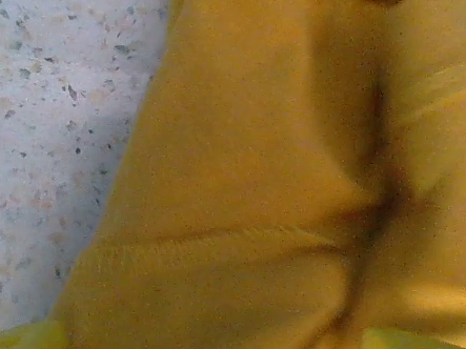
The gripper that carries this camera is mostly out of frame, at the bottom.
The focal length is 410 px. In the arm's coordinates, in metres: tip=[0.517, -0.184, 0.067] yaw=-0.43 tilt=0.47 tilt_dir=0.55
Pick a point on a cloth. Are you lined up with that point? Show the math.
Cloth: at (340, 185)
Where the gripper would land: (211, 346)
Gap right in the picture ≈ 0.037 m
Gap up in the picture ≈ 0.036 m
Picture right, in the arm's axes = (cos(yaw), sin(yaw)) = (cos(-0.43), sin(-0.43)) = (0.909, -0.417)
Picture up, in the arm's axes = (-sin(yaw), cos(yaw)) = (0.417, 0.909)
Move = gap right · picture right + gap up · picture up = 0.037 · (0.909, -0.417) + 0.036 · (0.417, 0.909) = (0.049, 0.017) m
Target = tip + move = (0.517, -0.184) + (0.049, 0.017) = (0.566, -0.167) m
Distance to move = √(0.049² + 0.017²) = 0.052 m
Lined up (within 0.02 m)? 0.052 ≥ 0.02, so no
